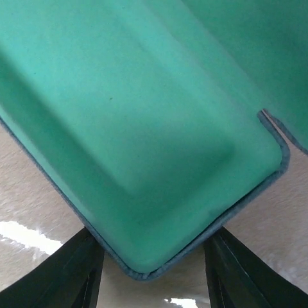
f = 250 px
**Question:** what sideways move puts the gripper in line with the case seen at (140, 147), in inches? Use signs: + is right.
**Answer:** -0.2

**Question:** What's the approach-axis offset to the case seen at (140, 147) from the fingertips, in inches?
**Answer:** 0.6

